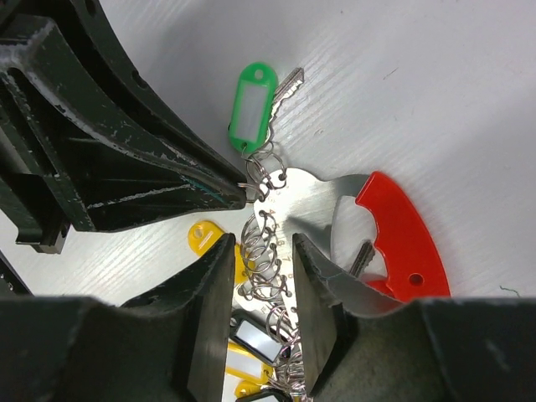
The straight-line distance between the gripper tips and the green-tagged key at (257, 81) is 8.7 centimeters.
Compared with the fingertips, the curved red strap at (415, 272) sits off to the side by 7.9 centimeters to the right.
